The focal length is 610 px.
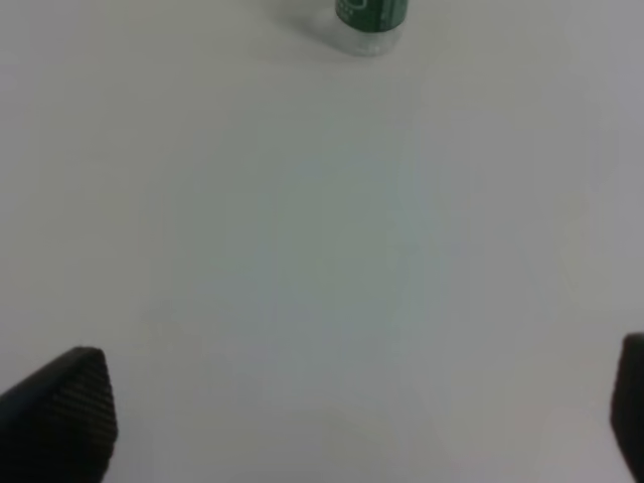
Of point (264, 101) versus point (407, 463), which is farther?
point (264, 101)

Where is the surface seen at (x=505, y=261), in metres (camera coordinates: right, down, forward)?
(0.107, 0.014, 0.357)

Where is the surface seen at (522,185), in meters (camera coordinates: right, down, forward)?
(0.128, -0.033, 0.392)

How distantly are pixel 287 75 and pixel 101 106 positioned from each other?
0.428 ft

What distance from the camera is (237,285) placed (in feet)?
1.117

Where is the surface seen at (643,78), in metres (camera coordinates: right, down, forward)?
(0.240, -0.118, 0.460)

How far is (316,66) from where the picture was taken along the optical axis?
1.485 feet

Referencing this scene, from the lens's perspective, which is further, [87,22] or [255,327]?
[87,22]

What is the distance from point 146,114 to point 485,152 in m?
0.228

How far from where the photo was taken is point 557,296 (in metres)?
0.345

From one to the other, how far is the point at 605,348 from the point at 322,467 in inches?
6.42

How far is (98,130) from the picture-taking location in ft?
1.325

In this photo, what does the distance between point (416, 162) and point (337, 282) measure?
10.6 cm

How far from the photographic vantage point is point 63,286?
335mm

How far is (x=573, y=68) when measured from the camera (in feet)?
1.523

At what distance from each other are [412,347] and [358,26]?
0.760ft

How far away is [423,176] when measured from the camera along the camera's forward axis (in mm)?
392

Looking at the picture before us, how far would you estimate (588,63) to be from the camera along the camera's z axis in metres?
0.468

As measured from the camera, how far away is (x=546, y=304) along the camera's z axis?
34.2 centimetres

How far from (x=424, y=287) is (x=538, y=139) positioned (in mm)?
149

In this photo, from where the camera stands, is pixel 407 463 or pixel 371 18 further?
pixel 371 18
